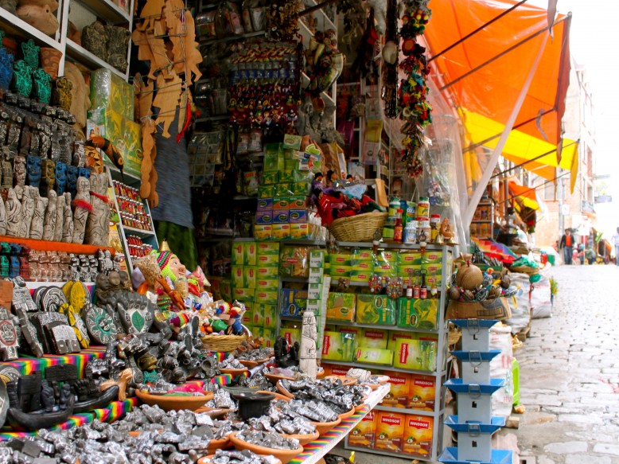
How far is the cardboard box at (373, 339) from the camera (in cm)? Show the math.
Edge pixels: (359, 339), (387, 339)
Physical size ≈ 24.8 cm
Apparent size = 387 − 359 = 28 px
Focal length ≈ 590 px
Distance = focal length × physical size ÷ apparent size = 590 × 24.8 ÷ 28 = 522.6 cm
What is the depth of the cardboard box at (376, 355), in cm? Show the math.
Edge pixels: (355, 354), (392, 357)
Physical size ≈ 32.2 cm
Apparent size = √((392 − 355)² + (357 − 354)²) = 37 px
Distance = focal length × physical size ÷ apparent size = 590 × 32.2 ÷ 37 = 513.5 cm
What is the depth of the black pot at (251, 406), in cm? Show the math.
Edge pixels: (233, 396), (274, 396)
Physical size ≈ 16.6 cm
Apparent size = 274 − 233 = 41 px
Distance = focal length × physical size ÷ apparent size = 590 × 16.6 ÷ 41 = 238.9 cm
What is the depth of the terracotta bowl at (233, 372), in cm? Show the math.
Edge pixels: (220, 371), (247, 370)
Physical size ≈ 14.8 cm
Apparent size = √((247 − 220)² + (371 − 370)²) = 27 px
Distance = focal length × physical size ÷ apparent size = 590 × 14.8 ÷ 27 = 323.4 cm
